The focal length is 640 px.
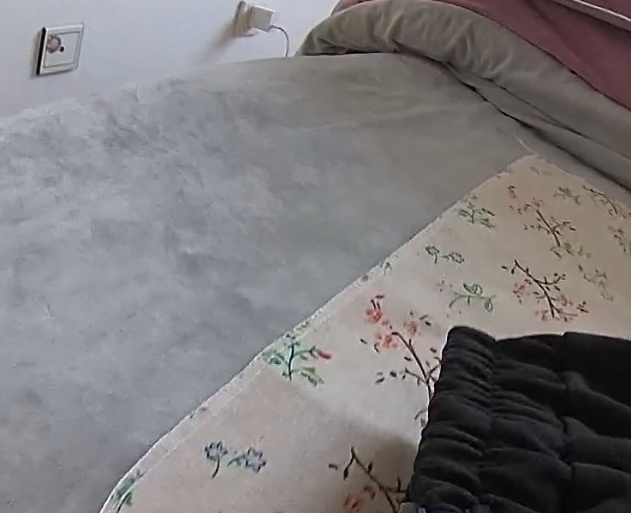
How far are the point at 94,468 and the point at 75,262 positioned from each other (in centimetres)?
11.2

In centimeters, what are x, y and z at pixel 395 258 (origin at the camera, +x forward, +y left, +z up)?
(35.5, -4.5, -0.1)

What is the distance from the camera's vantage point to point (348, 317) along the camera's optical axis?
30.4cm

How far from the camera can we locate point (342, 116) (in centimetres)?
49.1

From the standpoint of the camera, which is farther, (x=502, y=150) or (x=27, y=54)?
(x=27, y=54)

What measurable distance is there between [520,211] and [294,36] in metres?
1.167

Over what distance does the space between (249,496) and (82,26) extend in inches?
40.68

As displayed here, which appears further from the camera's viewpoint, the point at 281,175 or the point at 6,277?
the point at 281,175

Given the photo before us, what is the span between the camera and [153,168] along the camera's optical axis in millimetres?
365

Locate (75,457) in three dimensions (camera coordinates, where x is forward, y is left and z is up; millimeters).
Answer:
(204, 86, -65)

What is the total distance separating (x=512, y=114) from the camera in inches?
25.17

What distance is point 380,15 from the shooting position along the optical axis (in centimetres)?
71.4

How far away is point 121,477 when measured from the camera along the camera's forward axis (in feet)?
0.666

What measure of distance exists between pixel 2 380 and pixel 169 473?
0.076m

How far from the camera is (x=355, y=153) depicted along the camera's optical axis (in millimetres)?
446

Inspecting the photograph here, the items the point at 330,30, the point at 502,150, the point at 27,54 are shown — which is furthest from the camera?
the point at 27,54

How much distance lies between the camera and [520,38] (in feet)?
2.094

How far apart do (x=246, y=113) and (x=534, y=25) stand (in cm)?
36.3

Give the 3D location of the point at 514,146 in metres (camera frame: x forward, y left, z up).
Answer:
(0.554, -0.176, 0.104)

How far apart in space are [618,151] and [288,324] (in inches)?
17.59

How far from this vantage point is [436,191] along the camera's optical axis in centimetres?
43.2

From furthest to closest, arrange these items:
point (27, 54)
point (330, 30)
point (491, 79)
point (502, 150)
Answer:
point (27, 54) > point (330, 30) > point (491, 79) > point (502, 150)

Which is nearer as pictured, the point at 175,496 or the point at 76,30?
the point at 175,496
